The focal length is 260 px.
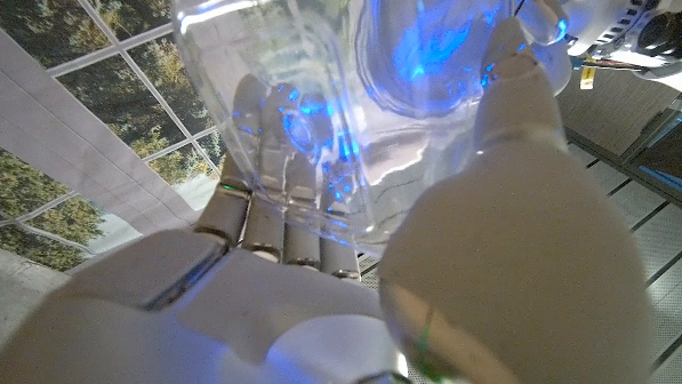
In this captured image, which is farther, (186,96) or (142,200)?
(142,200)

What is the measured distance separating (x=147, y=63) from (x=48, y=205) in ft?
1.250

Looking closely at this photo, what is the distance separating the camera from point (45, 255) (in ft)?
2.109

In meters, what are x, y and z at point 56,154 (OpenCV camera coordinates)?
(-0.565, -0.067, 0.524)

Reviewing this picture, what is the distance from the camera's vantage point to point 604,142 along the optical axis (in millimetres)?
1687

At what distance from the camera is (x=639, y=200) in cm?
146.4

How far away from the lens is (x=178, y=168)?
65.5cm

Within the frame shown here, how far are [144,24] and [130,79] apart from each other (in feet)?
0.324

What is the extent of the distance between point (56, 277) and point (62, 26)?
61.7 cm

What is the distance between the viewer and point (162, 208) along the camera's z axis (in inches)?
27.74

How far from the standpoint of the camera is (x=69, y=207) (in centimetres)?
59.6

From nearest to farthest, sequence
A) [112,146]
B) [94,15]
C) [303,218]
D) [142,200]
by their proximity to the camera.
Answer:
[303,218] < [94,15] < [112,146] < [142,200]

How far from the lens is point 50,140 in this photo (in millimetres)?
506

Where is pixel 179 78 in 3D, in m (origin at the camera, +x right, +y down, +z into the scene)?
(-0.328, -0.212, 0.539)

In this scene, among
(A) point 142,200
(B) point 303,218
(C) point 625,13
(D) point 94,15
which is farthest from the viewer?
(A) point 142,200

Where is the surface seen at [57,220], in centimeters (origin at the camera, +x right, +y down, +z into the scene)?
(-65.6, 6.2, 60.3)

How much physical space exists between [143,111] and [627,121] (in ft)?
7.694

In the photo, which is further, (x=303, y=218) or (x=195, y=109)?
(x=195, y=109)

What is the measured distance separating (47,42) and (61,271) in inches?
22.29

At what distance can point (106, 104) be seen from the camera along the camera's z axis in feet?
1.679

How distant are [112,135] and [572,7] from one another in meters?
0.738

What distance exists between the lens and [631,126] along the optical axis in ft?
4.973

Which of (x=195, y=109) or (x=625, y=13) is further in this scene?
(x=195, y=109)
